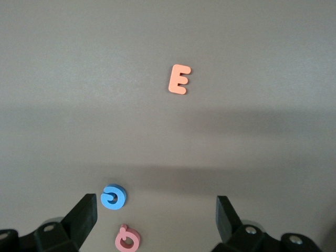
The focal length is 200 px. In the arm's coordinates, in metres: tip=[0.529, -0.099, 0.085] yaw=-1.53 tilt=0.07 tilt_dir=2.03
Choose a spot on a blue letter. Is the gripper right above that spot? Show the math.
Blue letter: at (113, 196)
Going straight down, the gripper lands at: (166, 168)
Gap right in the picture ≈ -0.068 m
Gap up in the picture ≈ -0.034 m
Picture right, in the arm's axes = (cos(yaw), sin(yaw)) = (cos(-1.53), sin(-1.53)) = (0.041, -0.999)
Picture up, in the arm's axes = (-sin(yaw), cos(yaw)) = (0.999, 0.041)
Move = gap right · picture right + gap up · picture up = -0.068 · (0.041, -0.999) + (-0.034) · (0.999, 0.041) = (-0.037, 0.067) m
Target = tip + move = (0.529, -0.099) + (-0.037, 0.067) = (0.492, -0.032) m
Length of the move = √((-0.037)² + 0.067²) = 0.077 m
Lined up (within 0.02 m)? 0.077 ≥ 0.02, so no
